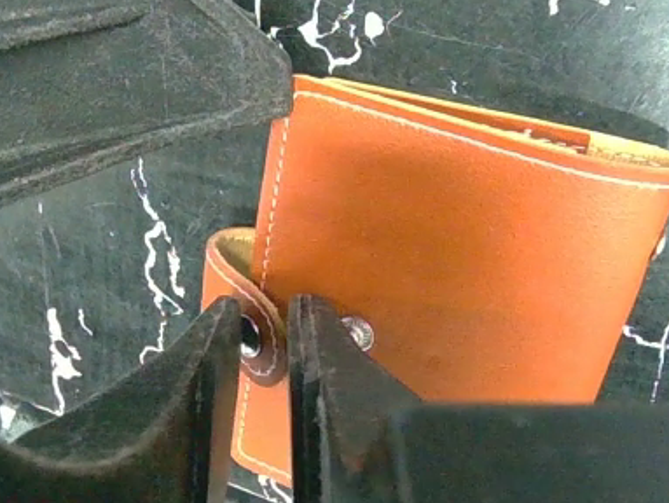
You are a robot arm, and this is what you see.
The depth of the card holder located at [477, 261] is 13 cm.
Relative to the camera, the spot at pixel [16, 20] sits at a depth of 10 cm.
The camera sees the spot at pixel [58, 360] at a depth of 22 cm.
Along the camera's viewing axis, the spot at pixel [593, 323] is 13 cm out.
By my estimate, the spot at pixel [434, 259] is 14 cm from the camera.
The spot at pixel [79, 14] sits 10 cm from the camera.
In camera coordinates, the spot at pixel [561, 334] has a depth of 13 cm.
